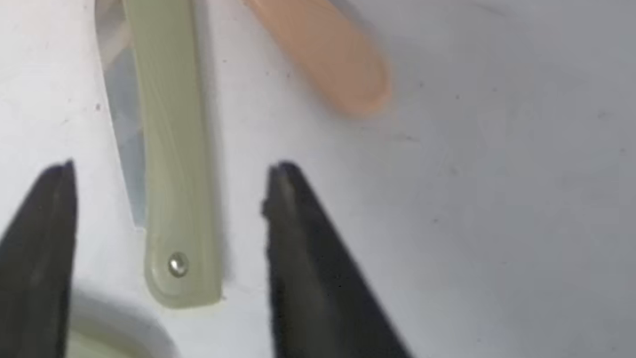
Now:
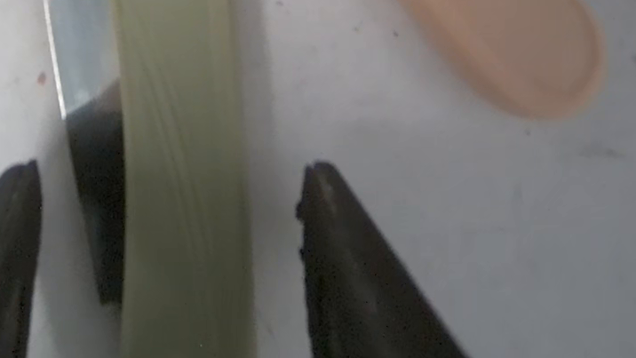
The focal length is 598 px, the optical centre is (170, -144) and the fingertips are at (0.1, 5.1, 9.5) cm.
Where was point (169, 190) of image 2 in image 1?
[169, 164]
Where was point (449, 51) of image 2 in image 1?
[314, 84]
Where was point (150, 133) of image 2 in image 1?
[158, 134]
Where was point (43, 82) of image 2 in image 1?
[99, 109]
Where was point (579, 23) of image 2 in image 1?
[378, 68]
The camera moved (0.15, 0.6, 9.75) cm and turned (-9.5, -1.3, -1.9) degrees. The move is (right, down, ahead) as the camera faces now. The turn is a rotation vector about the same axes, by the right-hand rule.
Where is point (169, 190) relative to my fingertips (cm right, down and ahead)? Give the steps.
In image 1: (169, 164)
Lens distortion: small, but non-square pixels can throw off triangulation
Estimated depth: about 9.3 cm
Right of the camera: about 0.0 cm
Down from the camera: about 4.8 cm
From the fingertips = (right, down, depth) - fingertips = (0.0, 4.8, 9.3) - (0.1, 5.1, 9.5) = (-0.1, -0.3, -0.2) cm
Would the fingertips close on that exact spot? yes
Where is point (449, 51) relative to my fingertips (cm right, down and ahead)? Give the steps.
In image 1: (314, 84)
Lens distortion: small
With the camera's turn undone = (314, 84) rotated by (9.5, 1.3, 1.9) degrees = (315, -18)
Disparity in x = 315 - 449 = -134 px
Pixels from centre = 315 - 170 = 145 px
Depth = (focal length * move right - pixels from centre * move ahead) / disparity = (598 * 0.15 - 145 * 9.75) / (-134) = (89.7 - 1413.75) / (-134) = -1324.05 / (-134) = 9.9 cm
Right of the camera: about 4.6 cm
Down from the camera: about 3.0 cm
From the fingertips = (right, down, depth) - fingertips = (4.6, 3.0, 9.9) - (0.1, 5.1, 9.5) = (4.5, -2.1, 0.4) cm
Would the fingertips close on that exact spot? maybe
